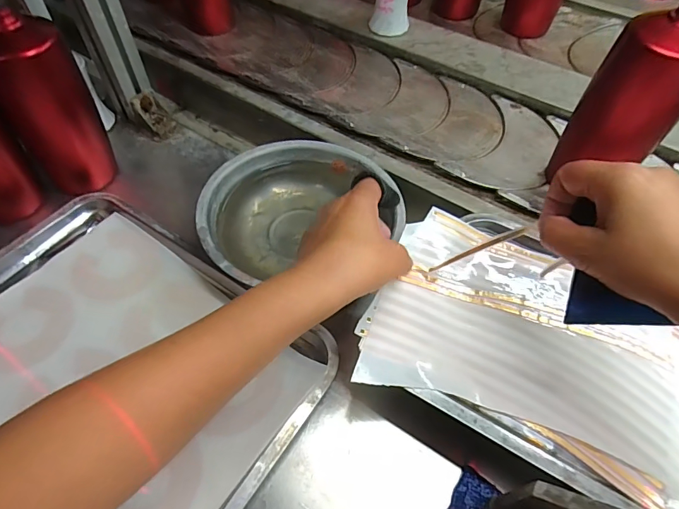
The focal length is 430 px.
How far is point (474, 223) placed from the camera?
0.42 m

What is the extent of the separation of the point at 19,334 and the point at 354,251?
0.32m

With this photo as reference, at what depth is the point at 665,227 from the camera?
9.08 inches

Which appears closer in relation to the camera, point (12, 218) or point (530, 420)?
point (530, 420)

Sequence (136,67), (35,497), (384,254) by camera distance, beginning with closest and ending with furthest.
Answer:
(35,497)
(384,254)
(136,67)

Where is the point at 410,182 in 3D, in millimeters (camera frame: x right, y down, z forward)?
(76, -78, 468)

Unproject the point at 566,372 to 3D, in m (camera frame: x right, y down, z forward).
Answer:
(0.177, 0.092, 0.341)

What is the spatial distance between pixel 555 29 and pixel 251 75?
0.50 meters

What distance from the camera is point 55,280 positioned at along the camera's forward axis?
414 millimetres

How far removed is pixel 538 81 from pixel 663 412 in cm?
44.9

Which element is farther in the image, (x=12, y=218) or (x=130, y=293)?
(x=12, y=218)

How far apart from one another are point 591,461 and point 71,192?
568 millimetres

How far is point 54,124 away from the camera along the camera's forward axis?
43.7 cm

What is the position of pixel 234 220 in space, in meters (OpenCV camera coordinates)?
(-0.111, -0.036, 0.450)

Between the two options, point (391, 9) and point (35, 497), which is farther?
point (391, 9)

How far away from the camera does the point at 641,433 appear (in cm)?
31.6

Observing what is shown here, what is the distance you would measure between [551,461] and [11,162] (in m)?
0.57

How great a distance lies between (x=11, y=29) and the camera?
372mm

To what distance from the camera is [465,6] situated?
0.72m

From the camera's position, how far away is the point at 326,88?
0.59 meters

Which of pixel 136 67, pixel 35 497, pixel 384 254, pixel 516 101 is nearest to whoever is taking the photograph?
pixel 35 497

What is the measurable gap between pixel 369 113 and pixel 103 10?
0.33 m

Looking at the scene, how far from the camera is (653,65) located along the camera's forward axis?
382 mm
